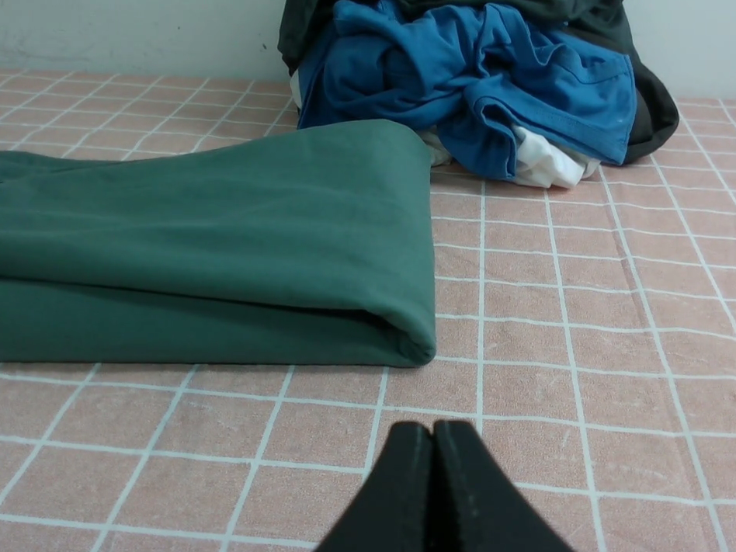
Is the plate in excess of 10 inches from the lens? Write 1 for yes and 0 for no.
I can't tell, because I don't see any plate.

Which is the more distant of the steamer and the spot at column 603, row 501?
I don't see the steamer anywhere in the frame.

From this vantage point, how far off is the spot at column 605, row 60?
Close to 21.4 inches.

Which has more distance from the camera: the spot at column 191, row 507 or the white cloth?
That would be the white cloth.

